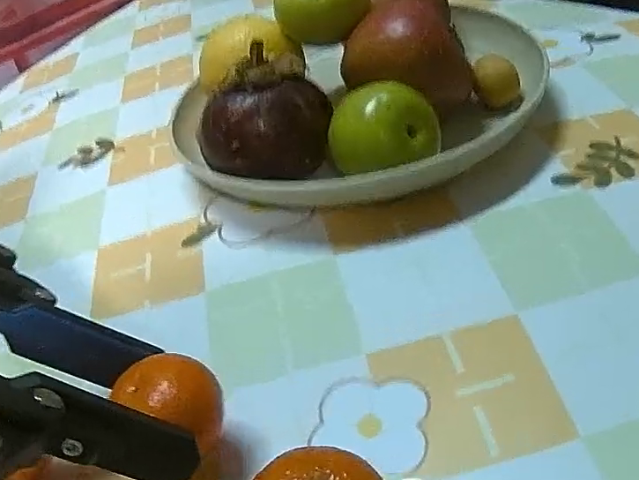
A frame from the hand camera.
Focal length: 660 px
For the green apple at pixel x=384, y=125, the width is 45 mm.
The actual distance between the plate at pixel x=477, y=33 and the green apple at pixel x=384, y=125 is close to 139 mm.
